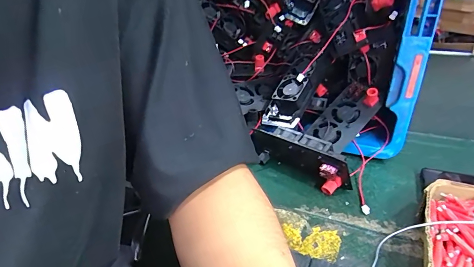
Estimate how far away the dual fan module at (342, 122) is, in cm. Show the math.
Edges: (372, 87), (322, 142)
True size ≈ 10.4 cm
Size in the image = √((372 - 322)² + (142 - 87)²) = 74 px
Focal length ≈ 330 px
Distance = focal length × true size / size in the image = 330 × 10.4 / 74 = 46.4 cm
